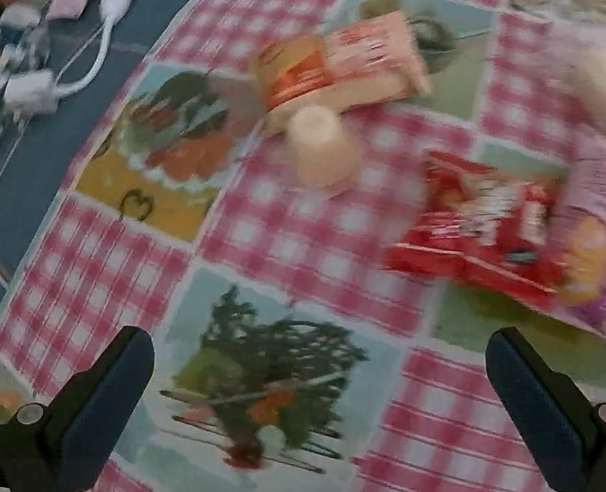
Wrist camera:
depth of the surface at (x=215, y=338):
0.194 meters
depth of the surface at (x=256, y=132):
0.230 meters
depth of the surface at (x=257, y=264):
0.204 meters
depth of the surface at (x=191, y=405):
0.183 meters
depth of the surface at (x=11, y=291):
0.227 meters
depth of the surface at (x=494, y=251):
0.143 meters
